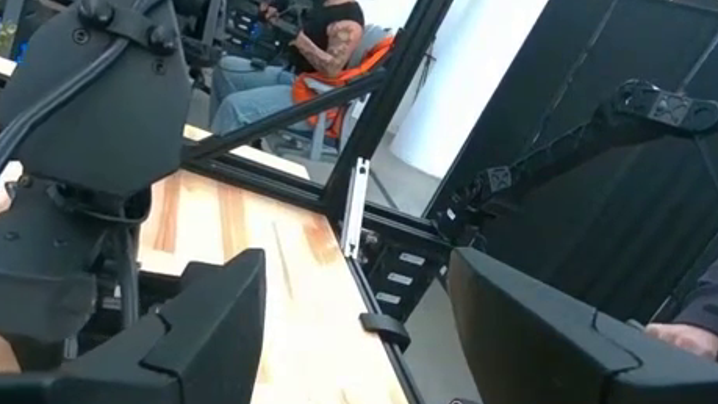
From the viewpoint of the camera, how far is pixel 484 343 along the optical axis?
93 millimetres

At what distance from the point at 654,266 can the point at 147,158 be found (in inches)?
83.44

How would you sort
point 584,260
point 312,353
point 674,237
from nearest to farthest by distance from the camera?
point 312,353
point 674,237
point 584,260

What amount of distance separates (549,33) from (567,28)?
0.111 m

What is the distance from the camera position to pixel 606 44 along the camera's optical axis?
2.438 m

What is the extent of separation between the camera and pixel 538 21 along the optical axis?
293.3cm

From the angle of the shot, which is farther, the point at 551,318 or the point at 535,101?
the point at 535,101

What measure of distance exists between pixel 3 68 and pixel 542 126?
243.9cm

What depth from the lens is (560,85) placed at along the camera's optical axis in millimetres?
2597

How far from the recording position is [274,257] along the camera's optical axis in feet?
2.010

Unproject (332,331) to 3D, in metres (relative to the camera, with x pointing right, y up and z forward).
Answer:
(-0.030, -0.135, 0.537)

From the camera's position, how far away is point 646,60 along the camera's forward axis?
222.1cm

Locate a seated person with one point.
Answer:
(312, 33)

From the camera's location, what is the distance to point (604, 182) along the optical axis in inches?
87.36

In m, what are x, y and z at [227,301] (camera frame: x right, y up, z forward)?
(-0.021, -0.015, 0.078)

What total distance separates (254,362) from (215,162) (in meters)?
0.665

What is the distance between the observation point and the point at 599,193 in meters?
2.225

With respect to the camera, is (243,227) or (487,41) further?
(487,41)
